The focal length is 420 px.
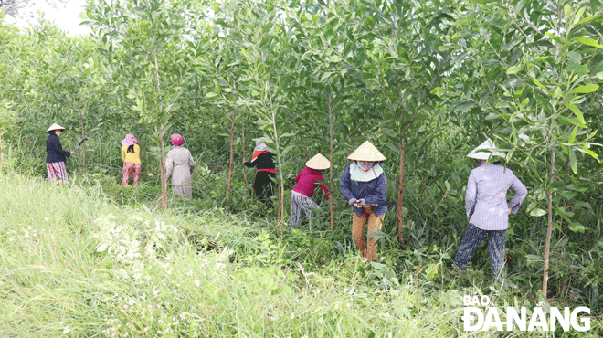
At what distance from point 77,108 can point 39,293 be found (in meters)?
6.66

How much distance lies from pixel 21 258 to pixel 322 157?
3625 mm

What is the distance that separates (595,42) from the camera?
2779 mm

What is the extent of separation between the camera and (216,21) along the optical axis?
17.1 ft

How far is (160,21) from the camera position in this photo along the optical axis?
535 cm

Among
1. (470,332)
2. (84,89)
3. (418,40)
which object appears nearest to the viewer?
(470,332)

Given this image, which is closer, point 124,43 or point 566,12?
point 566,12

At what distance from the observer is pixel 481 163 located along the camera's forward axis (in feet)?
14.8

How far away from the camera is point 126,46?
215 inches

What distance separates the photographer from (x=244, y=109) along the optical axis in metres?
5.36

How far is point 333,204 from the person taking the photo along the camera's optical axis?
5.70 meters

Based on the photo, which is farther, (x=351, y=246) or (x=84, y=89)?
(x=84, y=89)

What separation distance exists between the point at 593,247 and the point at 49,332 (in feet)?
16.5

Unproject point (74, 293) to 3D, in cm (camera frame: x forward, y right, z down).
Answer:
(335, -182, 100)

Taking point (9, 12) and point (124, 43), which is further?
point (9, 12)

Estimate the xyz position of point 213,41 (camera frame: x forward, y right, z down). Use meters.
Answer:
(6.81, -1.43, -2.07)

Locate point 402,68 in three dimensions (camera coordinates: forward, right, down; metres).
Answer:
(4.61, 1.11, -1.10)

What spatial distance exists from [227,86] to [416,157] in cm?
269

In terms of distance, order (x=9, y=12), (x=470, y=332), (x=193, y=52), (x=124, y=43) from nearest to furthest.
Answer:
(x=470, y=332) → (x=124, y=43) → (x=193, y=52) → (x=9, y=12)

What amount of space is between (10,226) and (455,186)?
5.55m

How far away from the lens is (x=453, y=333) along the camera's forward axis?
11.6 feet

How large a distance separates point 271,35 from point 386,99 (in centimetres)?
158

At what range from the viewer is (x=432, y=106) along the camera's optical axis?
4906 mm
